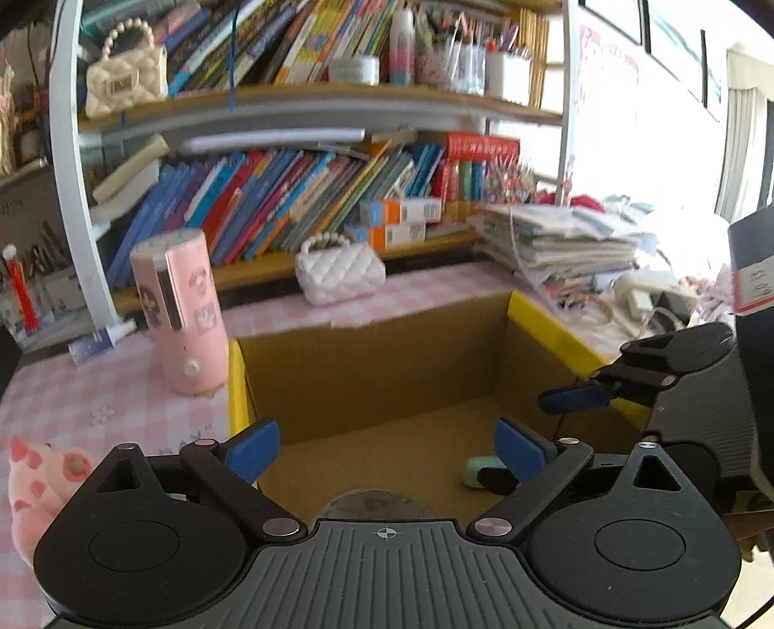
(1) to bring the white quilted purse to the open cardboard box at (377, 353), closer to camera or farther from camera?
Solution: closer
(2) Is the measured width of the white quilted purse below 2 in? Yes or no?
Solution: no
